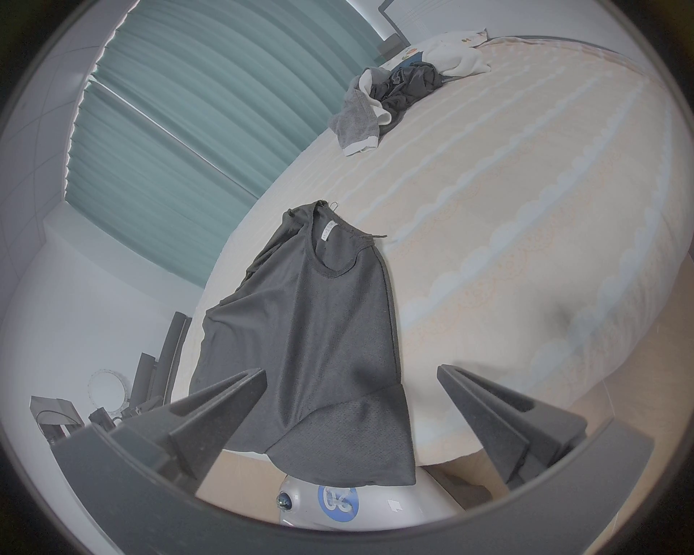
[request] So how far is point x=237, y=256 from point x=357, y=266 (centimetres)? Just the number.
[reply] 70.0
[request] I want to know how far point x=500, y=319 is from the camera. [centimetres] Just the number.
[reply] 9.0
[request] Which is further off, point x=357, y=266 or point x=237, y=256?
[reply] point x=237, y=256
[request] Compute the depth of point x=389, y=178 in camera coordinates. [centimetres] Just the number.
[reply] 23.9
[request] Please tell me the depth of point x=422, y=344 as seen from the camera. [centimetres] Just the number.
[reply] 11.7
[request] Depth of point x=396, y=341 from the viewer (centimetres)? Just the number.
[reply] 13.0
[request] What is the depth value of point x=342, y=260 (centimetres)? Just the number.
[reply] 21.4
